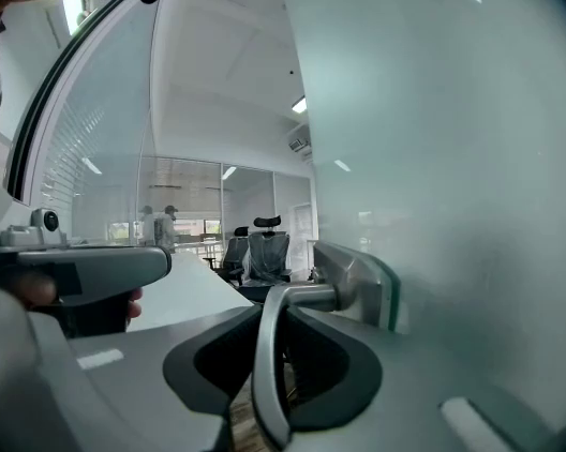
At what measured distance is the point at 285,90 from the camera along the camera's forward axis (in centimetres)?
270.8

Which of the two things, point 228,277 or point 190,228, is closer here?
point 228,277

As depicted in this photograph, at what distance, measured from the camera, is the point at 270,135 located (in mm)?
3701

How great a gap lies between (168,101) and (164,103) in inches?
3.71

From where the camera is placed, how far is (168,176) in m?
2.483

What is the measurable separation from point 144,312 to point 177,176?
9.113ft

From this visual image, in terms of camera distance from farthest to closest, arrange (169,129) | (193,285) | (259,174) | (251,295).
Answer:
(259,174) → (169,129) → (251,295) → (193,285)

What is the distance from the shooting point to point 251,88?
101.28 inches

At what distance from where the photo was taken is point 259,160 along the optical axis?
352.9 centimetres

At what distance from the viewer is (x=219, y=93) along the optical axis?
254.7 centimetres

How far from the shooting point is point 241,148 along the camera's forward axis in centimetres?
323.9

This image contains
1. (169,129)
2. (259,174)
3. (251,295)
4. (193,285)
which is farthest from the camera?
(259,174)

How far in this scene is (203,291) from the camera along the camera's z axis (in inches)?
30.28

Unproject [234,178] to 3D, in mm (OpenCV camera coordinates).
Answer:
(-1000, -988, 3198)

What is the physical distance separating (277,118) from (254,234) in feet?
10.785

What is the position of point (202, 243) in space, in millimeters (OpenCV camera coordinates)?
(-1518, 328, 2838)

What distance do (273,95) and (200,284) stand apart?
3.643 meters

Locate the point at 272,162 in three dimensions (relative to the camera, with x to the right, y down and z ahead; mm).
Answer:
(-239, -1532, 3748)

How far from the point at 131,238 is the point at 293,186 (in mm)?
3664

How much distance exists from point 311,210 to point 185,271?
3.776 metres

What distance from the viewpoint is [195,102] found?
2493mm

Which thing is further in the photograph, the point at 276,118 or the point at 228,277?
the point at 276,118

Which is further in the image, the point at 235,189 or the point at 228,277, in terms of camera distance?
the point at 235,189
